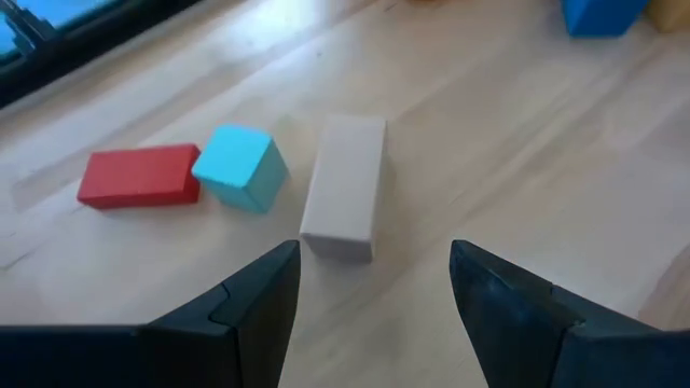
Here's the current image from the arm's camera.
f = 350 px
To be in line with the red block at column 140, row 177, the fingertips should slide 12.0 centimeters left.
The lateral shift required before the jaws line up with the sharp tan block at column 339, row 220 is 1.4 centimeters left.
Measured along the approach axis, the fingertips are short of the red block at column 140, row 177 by 8.0 centimeters.
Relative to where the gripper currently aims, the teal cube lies 5.9 centimeters left and 1.2 centimeters up.
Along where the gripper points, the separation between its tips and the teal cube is 5.8 centimeters.
